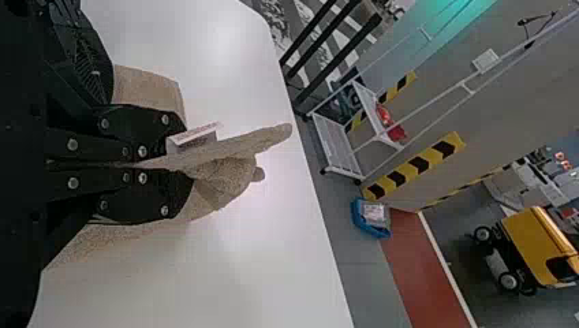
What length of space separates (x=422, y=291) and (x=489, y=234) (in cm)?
186.7

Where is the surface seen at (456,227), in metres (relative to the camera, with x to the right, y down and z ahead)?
(1.871, 0.745, 3.386)

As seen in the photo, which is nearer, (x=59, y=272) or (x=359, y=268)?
(x=59, y=272)

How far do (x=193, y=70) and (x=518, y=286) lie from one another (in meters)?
3.93

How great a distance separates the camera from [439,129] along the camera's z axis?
197.8cm

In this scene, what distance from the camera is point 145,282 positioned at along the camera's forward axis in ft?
0.89

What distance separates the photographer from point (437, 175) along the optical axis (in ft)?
7.24

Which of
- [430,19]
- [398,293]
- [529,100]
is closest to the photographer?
[529,100]

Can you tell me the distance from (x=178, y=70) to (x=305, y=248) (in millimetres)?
338

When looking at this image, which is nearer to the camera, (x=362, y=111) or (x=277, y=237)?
(x=277, y=237)

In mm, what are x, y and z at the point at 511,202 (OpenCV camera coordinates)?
(4428, 819, 5982)

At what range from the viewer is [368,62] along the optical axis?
263.6 cm

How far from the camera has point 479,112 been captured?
1.81 metres

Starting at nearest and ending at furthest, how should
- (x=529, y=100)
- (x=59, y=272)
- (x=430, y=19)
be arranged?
(x=59, y=272) → (x=529, y=100) → (x=430, y=19)

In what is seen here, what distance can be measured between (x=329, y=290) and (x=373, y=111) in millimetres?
1821

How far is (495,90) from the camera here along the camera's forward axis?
5.775ft

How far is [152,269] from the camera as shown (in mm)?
282

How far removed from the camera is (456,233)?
3273mm

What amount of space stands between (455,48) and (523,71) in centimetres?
49.6

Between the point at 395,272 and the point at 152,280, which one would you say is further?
the point at 395,272

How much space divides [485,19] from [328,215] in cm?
163.6

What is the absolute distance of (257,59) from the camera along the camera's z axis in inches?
26.15

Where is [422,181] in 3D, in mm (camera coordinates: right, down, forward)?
(972, 139, 2233)
